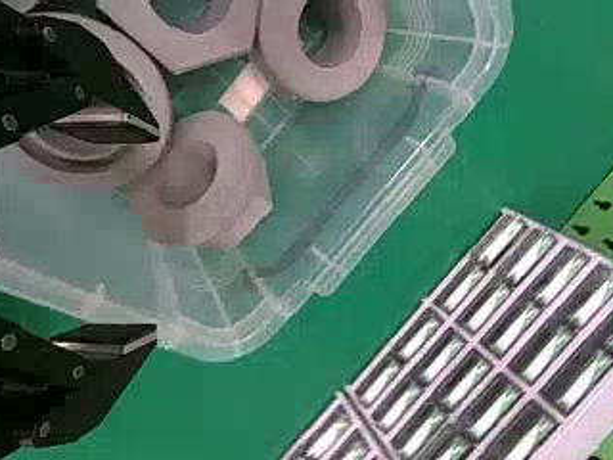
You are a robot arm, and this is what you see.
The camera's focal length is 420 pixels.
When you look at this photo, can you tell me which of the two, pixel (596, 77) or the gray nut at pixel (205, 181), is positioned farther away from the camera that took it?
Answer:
pixel (596, 77)
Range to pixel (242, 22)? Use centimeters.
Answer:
25.7
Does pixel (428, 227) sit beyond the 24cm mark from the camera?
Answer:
Yes.
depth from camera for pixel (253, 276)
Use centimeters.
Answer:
29.2
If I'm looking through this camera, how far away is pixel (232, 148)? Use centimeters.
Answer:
27.4
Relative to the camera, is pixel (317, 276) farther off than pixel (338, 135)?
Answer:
No.
